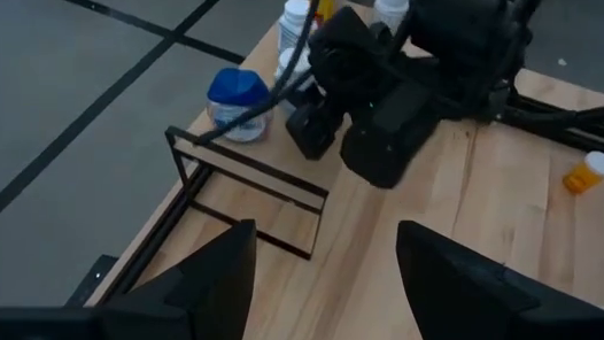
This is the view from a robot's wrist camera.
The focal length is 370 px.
- Could you estimate how far point (x=390, y=145) is from the camera?
- 0.28m
- What distance is point (x=129, y=190) from the camera at?
- 1.55m
- Which is the more distant of point (x=550, y=162) and point (x=224, y=28)?
- Point (x=224, y=28)
- Tell me if point (x=43, y=269) is beyond 3m from the camera.
- No
- Going by depth from the camera, is point (x=85, y=194) the nearer one relative to point (x=45, y=54)?
- Yes
- Point (x=224, y=28) from point (x=85, y=194), distance?
- 1.25m
